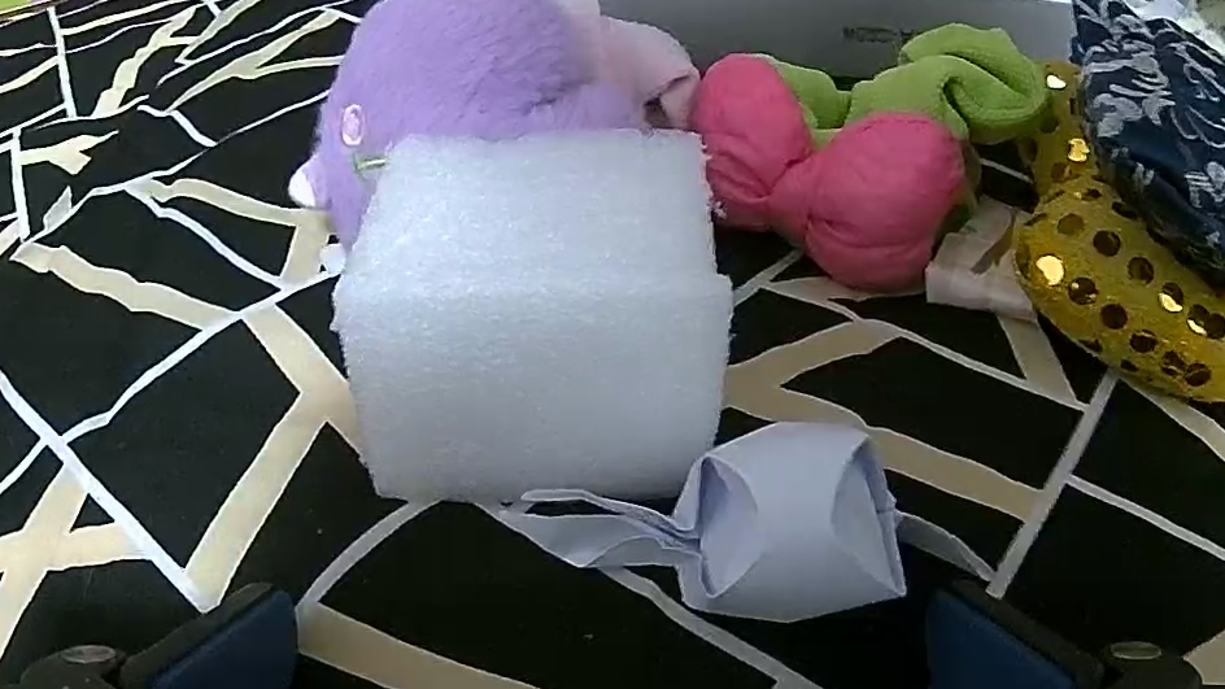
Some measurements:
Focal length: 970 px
With y growing downward, would a filter keeping objects whose y is greater than the y of the purple plush at (496, 61) keep the pink plush at (864, 201)?

yes

If someone named the wrong side of the pink plush at (864, 201) for the white square foam block at (532, 301) from the camera's view, which side would a correction say: left or right?

left

To push the pink plush at (864, 201) away from the white square foam block at (532, 301), should I put my hand on the left or right side of the pink plush at (864, 201), as seen from the camera?

left

